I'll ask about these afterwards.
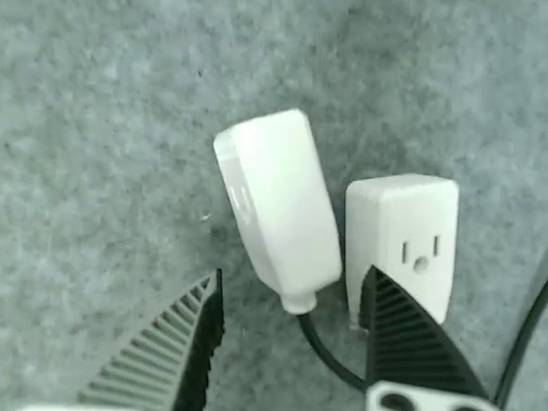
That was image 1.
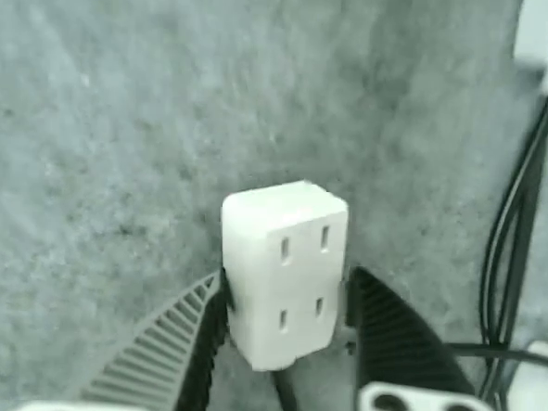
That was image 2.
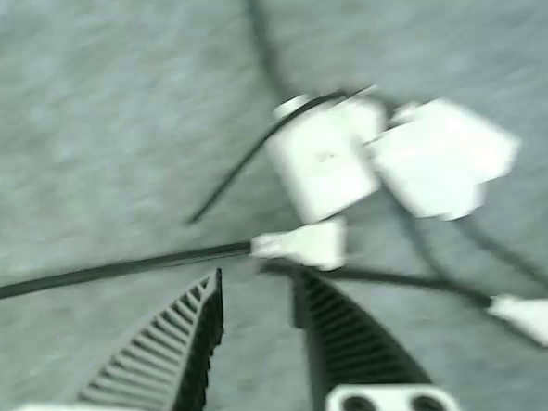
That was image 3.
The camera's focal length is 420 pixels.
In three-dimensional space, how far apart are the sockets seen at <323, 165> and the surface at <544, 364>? approx. 0.169m
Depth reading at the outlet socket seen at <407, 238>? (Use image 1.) approx. 0.129m
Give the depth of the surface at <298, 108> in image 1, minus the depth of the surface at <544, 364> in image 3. -0.090m
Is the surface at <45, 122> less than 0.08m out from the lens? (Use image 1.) nope
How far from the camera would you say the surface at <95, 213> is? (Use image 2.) approx. 0.118m
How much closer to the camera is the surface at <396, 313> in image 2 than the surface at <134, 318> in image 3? 0.083m
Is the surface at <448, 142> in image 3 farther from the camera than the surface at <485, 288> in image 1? yep
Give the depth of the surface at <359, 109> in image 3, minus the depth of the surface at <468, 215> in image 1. 0.054m
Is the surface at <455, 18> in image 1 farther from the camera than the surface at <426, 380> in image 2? yep
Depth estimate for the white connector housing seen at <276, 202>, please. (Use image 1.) approx. 0.114m
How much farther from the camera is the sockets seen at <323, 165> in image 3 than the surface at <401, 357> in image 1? 0.100m
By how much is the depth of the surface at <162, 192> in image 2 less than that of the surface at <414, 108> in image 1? 0.030m
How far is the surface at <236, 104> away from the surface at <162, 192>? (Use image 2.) approx. 0.034m
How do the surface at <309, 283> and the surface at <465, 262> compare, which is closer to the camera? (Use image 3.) the surface at <309, 283>
